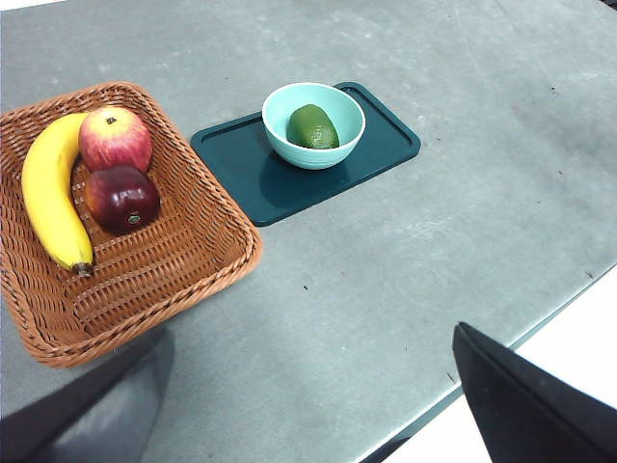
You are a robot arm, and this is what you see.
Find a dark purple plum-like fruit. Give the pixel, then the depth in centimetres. (121, 198), 40.0 centimeters
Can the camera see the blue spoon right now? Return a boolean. False
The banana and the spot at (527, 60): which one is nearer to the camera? It looks like the banana is nearer.
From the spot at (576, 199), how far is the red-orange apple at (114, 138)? roughly 53.5 centimeters
